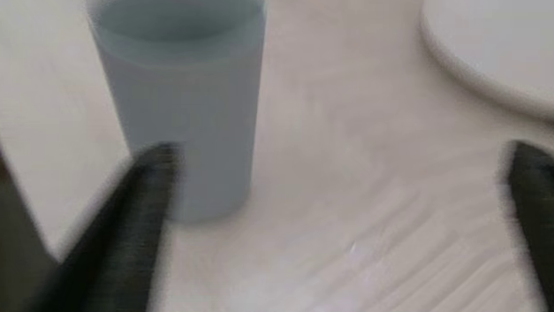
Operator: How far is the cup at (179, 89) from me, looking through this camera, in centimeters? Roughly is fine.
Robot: 25cm
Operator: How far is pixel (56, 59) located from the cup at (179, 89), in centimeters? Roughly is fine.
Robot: 22cm
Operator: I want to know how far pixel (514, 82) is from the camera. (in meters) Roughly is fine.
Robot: 0.38m
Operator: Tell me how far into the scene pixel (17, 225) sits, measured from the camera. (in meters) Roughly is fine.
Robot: 1.20m
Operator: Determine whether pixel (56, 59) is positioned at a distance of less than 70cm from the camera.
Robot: Yep
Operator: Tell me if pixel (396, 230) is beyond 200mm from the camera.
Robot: Yep
